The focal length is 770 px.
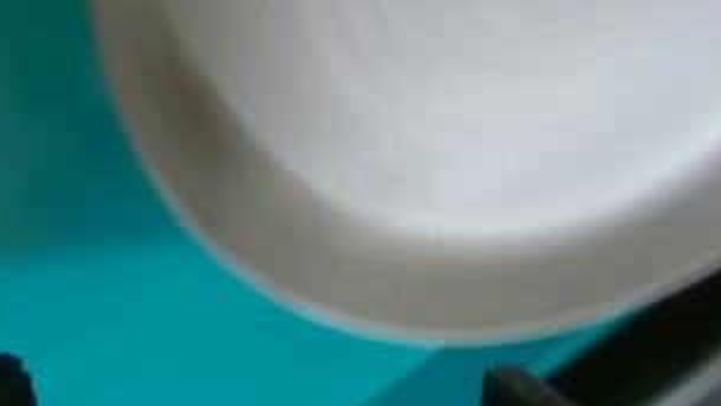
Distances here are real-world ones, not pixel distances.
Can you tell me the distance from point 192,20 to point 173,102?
1.5 centimetres

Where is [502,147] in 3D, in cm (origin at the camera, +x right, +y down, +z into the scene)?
(3.1, -1.3, 17.6)

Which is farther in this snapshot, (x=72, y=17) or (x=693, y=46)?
(x=693, y=46)

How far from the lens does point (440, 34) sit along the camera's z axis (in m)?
0.153

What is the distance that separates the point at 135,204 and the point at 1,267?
0.030m

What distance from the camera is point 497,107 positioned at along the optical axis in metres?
0.169

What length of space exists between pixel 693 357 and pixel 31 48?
16.7 cm

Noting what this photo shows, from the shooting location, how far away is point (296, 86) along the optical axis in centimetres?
14.7

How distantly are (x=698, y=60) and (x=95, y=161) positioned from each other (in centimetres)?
13.5

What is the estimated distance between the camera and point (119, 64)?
0.405ft

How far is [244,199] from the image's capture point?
15.1 centimetres

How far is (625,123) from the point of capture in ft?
0.605

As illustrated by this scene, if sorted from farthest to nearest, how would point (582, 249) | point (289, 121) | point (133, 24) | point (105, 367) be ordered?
point (582, 249) → point (105, 367) → point (289, 121) → point (133, 24)

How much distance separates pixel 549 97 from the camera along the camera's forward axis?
0.173 metres

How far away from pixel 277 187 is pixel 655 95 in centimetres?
9.1

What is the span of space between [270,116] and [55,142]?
0.041 metres

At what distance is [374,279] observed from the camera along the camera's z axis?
17.3 centimetres

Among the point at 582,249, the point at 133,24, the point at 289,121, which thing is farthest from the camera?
the point at 582,249

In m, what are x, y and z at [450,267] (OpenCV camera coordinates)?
(0.020, 0.014, 0.182)

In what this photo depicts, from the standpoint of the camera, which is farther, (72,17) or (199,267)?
(199,267)

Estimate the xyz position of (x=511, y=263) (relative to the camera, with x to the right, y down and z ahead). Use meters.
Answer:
(0.035, 0.014, 0.188)

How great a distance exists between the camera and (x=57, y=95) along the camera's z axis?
13.3 cm

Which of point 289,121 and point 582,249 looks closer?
point 289,121
